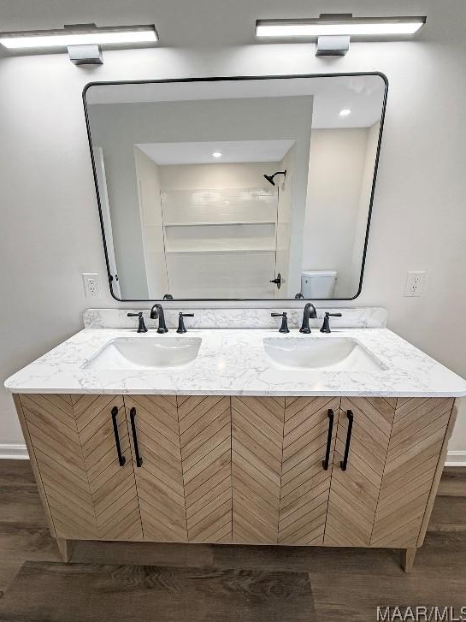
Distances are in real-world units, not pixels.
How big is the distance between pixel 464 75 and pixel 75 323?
87.3 inches

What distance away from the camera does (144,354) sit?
55.5 inches

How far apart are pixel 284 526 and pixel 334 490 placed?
10.4 inches

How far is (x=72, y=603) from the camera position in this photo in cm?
113

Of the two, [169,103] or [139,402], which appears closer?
[139,402]

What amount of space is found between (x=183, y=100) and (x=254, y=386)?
50.9 inches

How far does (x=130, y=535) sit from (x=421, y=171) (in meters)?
2.08

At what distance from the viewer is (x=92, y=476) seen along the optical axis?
1.11 metres

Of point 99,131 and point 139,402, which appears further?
point 99,131

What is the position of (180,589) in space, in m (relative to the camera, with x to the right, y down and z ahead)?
(-0.22, 1.15, 1.17)

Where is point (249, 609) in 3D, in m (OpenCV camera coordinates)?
(0.06, 1.16, 1.11)

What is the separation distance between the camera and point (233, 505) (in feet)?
3.70

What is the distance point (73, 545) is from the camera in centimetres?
133

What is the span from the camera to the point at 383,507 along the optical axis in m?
1.11

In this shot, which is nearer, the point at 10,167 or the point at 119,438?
the point at 119,438

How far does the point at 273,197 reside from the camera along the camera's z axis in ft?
4.32

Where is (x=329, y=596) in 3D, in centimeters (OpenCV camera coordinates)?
(39, 115, 115)

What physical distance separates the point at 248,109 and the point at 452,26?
2.91 feet

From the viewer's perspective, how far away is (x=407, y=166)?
129 centimetres

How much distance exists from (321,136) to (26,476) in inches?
98.7

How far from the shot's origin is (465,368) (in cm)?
156
